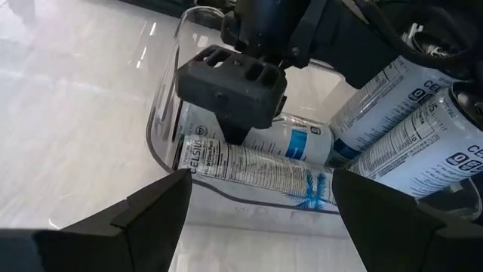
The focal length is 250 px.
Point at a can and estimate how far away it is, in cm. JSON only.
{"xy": [425, 157], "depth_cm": 16.5}
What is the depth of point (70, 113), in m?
0.239
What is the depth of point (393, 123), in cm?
20.0
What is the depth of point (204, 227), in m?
0.220
